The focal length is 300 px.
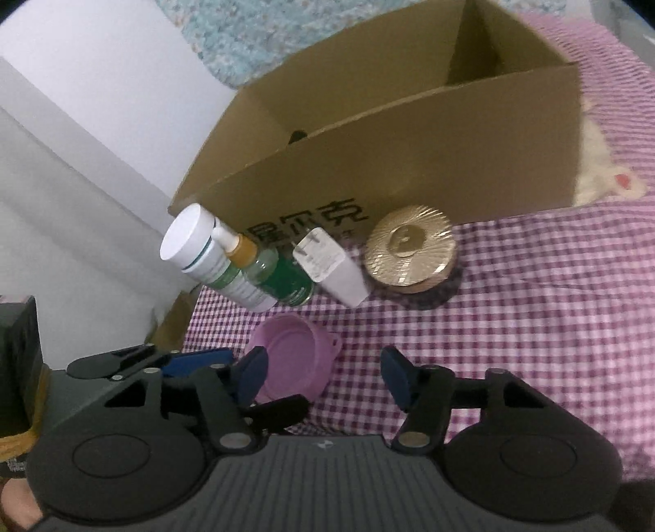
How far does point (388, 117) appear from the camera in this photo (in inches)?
5.43

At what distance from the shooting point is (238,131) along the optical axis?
0.986ft

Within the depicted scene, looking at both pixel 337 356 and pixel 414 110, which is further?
pixel 337 356

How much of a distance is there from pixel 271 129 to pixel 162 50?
800 millimetres

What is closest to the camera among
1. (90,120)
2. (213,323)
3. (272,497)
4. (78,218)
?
(272,497)

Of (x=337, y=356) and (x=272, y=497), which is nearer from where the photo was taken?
(x=272, y=497)

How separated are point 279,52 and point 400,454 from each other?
3.727ft

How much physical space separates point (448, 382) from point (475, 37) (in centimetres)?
34.2

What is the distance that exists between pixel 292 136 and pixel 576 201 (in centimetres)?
32.3

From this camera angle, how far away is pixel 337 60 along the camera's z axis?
286 mm

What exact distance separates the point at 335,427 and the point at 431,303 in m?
0.102

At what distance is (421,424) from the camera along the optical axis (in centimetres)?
6.2

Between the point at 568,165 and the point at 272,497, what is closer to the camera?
the point at 272,497

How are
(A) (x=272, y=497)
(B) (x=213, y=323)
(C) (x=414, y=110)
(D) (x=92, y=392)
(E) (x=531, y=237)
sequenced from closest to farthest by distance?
(A) (x=272, y=497) → (D) (x=92, y=392) → (C) (x=414, y=110) → (E) (x=531, y=237) → (B) (x=213, y=323)

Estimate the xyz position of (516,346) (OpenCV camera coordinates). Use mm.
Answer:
(110, 38, 148)

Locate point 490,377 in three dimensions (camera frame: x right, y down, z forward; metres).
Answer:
(0.049, 0.029, 0.079)

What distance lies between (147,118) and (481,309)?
0.927 m

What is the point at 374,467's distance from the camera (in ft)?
0.162

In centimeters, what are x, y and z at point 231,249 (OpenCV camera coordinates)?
(-6.4, -2.0, 20.3)

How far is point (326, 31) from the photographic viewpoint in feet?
2.402

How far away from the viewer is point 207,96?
862mm

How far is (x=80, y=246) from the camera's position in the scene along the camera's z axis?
2.563ft

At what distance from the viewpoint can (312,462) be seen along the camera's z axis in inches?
2.01
